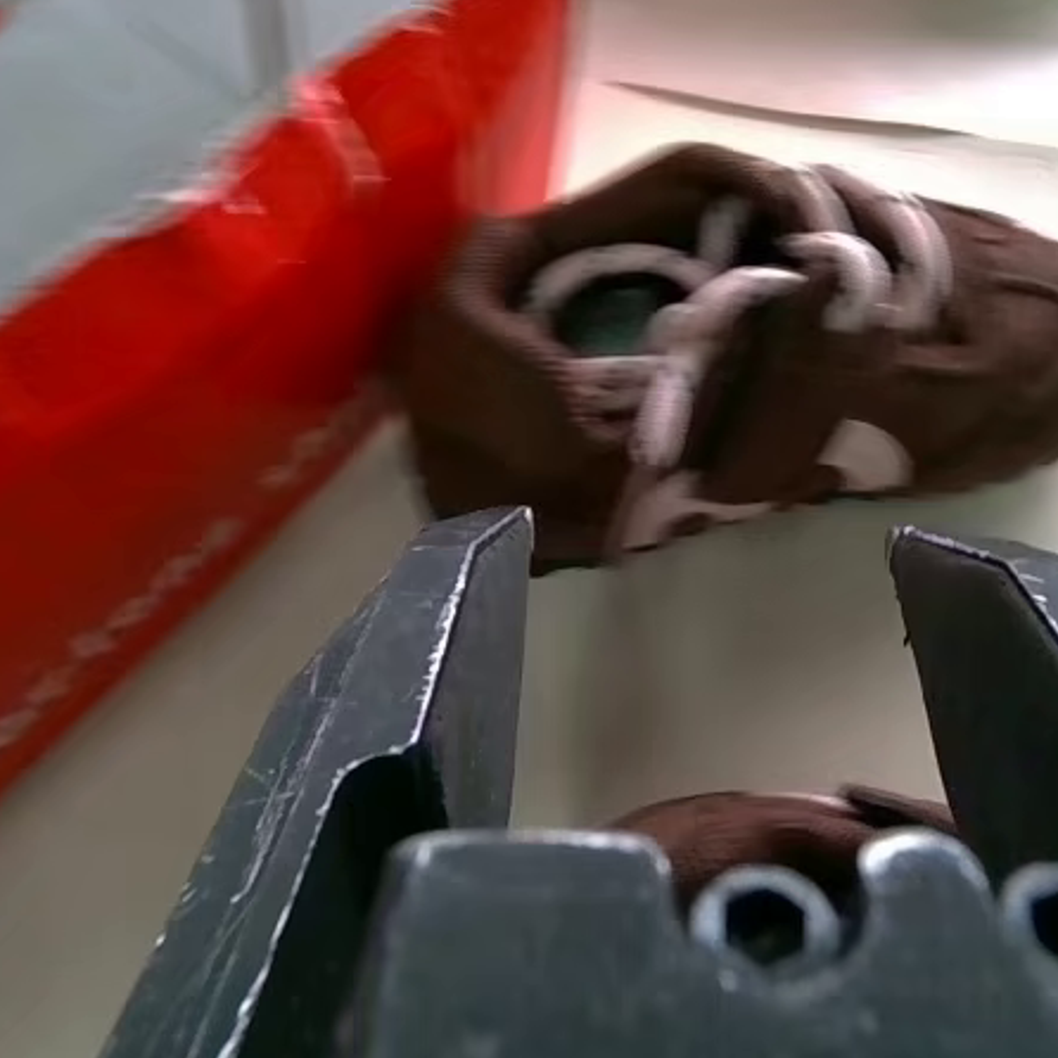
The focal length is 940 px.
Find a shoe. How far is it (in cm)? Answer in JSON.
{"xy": [722, 335], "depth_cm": 13.1}
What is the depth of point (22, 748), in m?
0.13
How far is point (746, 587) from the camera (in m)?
0.16
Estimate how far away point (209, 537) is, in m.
0.14
